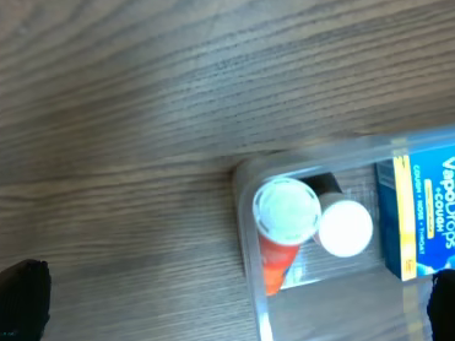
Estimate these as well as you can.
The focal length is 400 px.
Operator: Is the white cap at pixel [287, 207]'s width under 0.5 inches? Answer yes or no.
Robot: no
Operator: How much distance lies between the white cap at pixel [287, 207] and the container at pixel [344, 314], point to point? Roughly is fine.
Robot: 6 inches
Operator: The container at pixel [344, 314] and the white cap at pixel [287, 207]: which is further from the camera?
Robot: the container
